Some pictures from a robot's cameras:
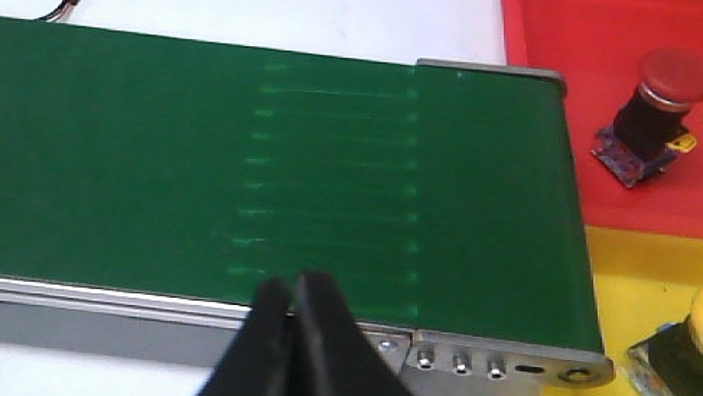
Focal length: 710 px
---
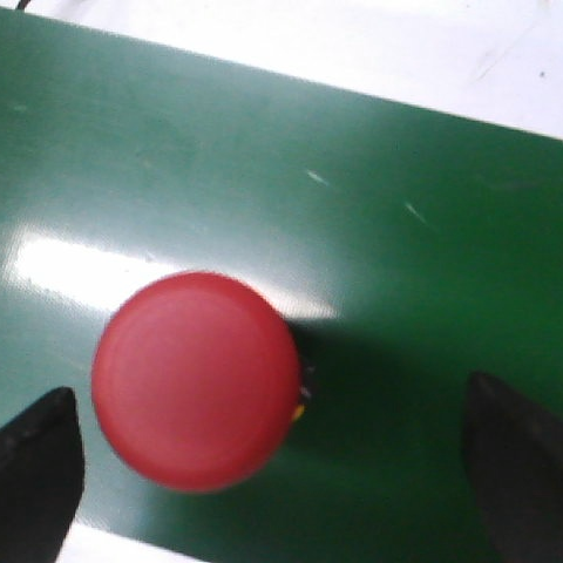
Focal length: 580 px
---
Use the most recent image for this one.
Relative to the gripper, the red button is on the left.
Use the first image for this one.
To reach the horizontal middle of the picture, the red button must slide left.
